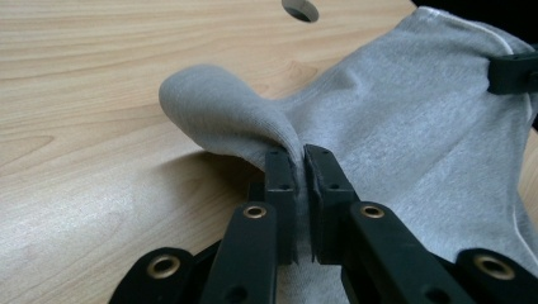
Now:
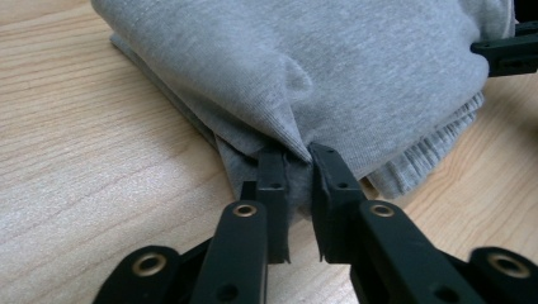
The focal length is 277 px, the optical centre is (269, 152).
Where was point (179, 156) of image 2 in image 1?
out of view
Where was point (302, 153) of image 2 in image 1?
moved
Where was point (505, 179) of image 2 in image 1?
out of view
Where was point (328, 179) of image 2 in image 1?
on the gripper
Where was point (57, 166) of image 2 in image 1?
out of view
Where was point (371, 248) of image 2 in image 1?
on the gripper
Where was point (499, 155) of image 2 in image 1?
hidden
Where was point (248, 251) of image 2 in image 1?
on the gripper
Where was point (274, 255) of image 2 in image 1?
on the gripper
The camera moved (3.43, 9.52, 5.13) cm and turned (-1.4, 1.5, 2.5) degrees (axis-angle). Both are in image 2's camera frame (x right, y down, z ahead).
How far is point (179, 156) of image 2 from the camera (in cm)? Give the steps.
Match in image 1: out of view, so can't triangulate
Depth by eye: about 11.0 cm
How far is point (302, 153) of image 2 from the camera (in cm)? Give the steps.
Match in image 1: it moved, so can't triangulate
Depth by eye: about 8.9 cm
